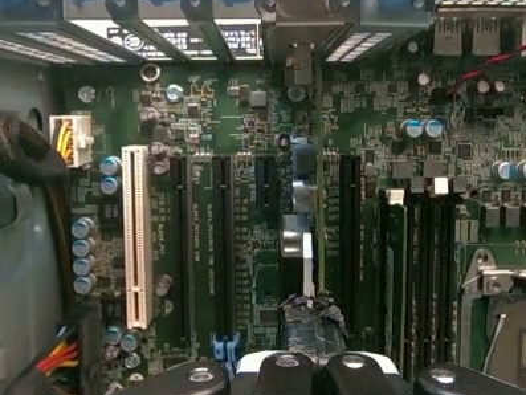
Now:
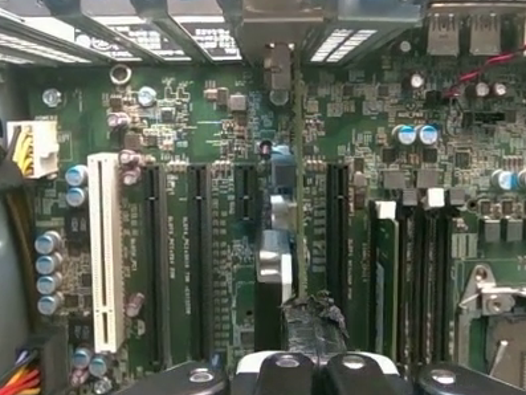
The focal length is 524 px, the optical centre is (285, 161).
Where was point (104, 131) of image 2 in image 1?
[135, 125]
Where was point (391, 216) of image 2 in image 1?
[400, 203]
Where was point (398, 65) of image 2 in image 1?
[405, 64]
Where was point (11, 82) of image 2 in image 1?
[49, 80]
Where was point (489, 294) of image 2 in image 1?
[490, 276]
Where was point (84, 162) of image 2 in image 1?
[116, 153]
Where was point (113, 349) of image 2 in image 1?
[143, 325]
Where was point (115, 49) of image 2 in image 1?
[147, 50]
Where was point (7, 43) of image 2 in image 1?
[60, 44]
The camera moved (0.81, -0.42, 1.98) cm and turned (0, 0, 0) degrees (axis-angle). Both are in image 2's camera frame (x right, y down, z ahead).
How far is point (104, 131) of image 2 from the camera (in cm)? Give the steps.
Match in image 1: (135, 125)
Lens distortion: small
With the camera's turn undone = (135, 125) rotated by (0, 0, 0) degrees = (135, 125)
Shift in x = 135 - 104 = 31 px
Pixels from centre = 135 - 285 = -150 px
Depth = (focal length * move right - pixels from centre * move ahead) / shift = (524 * 0.81 - (-150) * 1.98) / 31 = (424.44 - (-297)) / 31 = 721.44 / 31 = 23.3 cm
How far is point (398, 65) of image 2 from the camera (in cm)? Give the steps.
Match in image 1: (405, 64)
Lens distortion: small
With the camera's turn undone = (405, 64) rotated by (0, 0, 0) degrees = (405, 64)
Shift in x = 405 - 398 = 7 px, too small to triangulate
Depth by eye ≈ 23.1 cm
